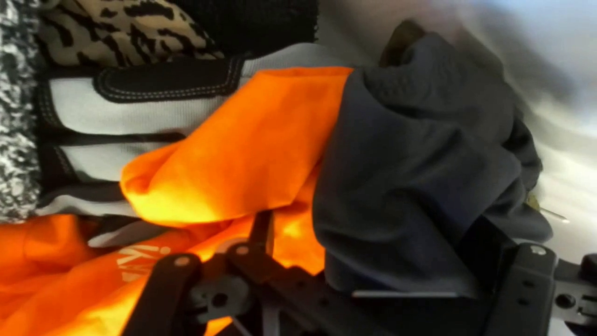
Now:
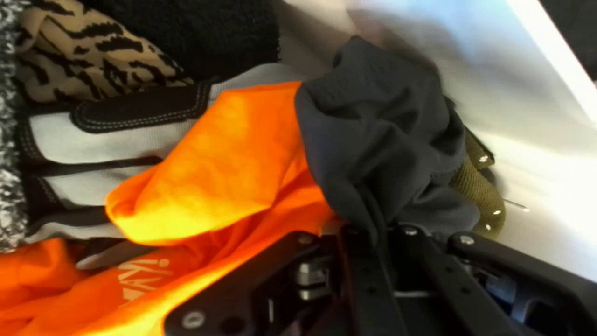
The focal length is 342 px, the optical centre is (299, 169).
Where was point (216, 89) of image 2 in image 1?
[249, 66]
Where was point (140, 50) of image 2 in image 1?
[170, 17]
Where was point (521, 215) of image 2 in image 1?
[559, 226]
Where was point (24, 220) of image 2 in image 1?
[36, 190]
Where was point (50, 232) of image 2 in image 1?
[62, 205]
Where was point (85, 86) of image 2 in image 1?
[110, 52]
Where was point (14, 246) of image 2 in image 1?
[23, 217]
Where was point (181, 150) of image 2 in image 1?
[209, 127]
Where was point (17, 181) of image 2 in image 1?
[33, 147]
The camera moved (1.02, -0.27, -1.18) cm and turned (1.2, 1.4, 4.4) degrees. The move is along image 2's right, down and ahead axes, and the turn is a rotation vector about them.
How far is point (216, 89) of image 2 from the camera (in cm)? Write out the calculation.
In image 1: (249, 66)
Lens distortion: small
Without the rotation = (249, 66) rotated by (-1.2, -1.4, -4.4) degrees = (233, 78)
Disparity in x = 233 - 216 = 17 px
Pixels from centre = 233 - 299 = -66 px
Depth = (focal length * move right - pixels from centre * move ahead) / disparity = (342 * 1.02 - (-66) * (-1.18)) / 17 = (348.84 - 77.88) / 17 = 270.96 / 17 = 15.9 cm
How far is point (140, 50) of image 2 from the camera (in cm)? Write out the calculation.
In image 1: (170, 17)
Lens distortion: small
Without the rotation = (170, 17) rotated by (-1.2, -1.4, -4.4) degrees = (150, 35)
Disparity in y = 35 - 50 = -15 px
Pixels from centre = 35 - 169 = -134 px
Depth = (focal length * move down - pixels from centre * move ahead) / disparity = (342 * (-0.27) - (-134) * (-1.18)) / (-15) = (-92.34 - 158.12) / (-15) = -250.46 / (-15) = 16.7 cm
